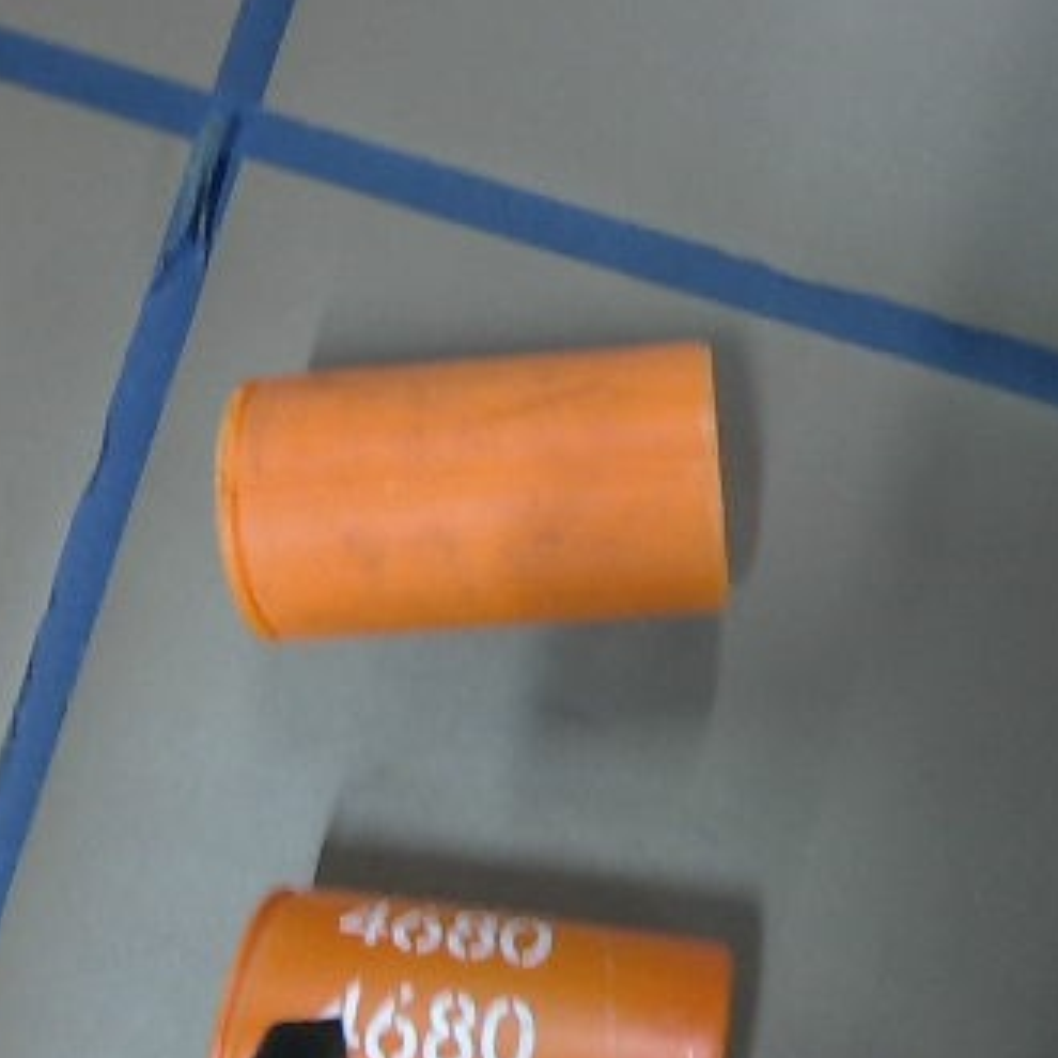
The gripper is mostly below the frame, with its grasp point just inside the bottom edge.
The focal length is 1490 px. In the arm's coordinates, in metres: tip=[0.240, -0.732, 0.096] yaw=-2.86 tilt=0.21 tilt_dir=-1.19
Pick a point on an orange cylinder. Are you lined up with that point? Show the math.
Orange cylinder: pixel (533, 1053)
Spot straight below the gripper: (765, 893)
Offset right in the image: about -0.039 m
Offset up in the image: about -0.022 m
Image right, in the arm's axes = (cos(yaw), sin(yaw)) = (cos(-2.86), sin(-2.86)) = (-0.961, -0.278)
Image up, in the arm's axes = (-sin(yaw), cos(yaw)) = (0.278, -0.961)
Move = offset right * image right + offset up * image up = -0.039 * (-0.961, -0.278) + (-0.022) * (0.278, -0.961) = (0.031, 0.032) m
Goal = tip + move = (0.240, -0.732) + (0.031, 0.032) = (0.271, -0.700) m
Length of the move = sqrt(0.031^2 + 0.032^2) = 0.045 m
Lined up (within 0.02 m)? 0.045 >= 0.02, so no
